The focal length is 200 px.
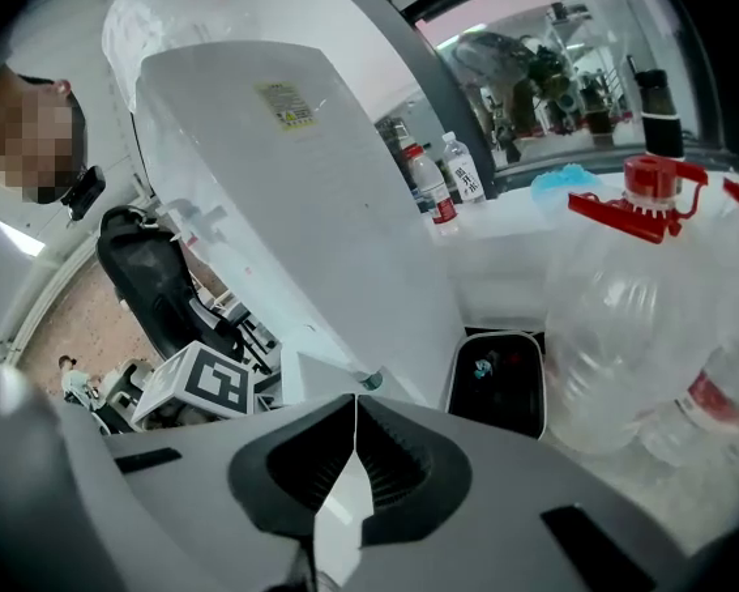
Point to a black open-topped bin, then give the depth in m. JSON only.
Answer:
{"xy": [498, 373], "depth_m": 0.383}

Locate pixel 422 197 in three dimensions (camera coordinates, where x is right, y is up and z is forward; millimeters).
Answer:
(128, 235, 440)

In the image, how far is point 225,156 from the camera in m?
0.119

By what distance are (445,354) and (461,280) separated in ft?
0.612

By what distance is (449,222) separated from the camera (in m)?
0.451

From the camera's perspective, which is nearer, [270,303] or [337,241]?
[337,241]

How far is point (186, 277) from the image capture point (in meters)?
0.700

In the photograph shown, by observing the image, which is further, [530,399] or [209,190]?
[530,399]

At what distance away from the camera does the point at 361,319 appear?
0.223 m

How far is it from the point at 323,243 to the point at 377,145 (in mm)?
207

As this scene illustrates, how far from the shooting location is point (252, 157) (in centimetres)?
13.7

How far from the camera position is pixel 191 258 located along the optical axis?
7.282 ft

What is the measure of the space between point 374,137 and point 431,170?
0.671 ft

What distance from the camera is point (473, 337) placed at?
0.433 m

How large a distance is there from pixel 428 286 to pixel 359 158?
0.234 m

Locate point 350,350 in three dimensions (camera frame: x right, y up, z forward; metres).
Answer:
(-0.021, -0.061, 0.212)

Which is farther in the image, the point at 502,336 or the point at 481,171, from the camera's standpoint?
the point at 481,171

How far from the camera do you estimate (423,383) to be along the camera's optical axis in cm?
32.3
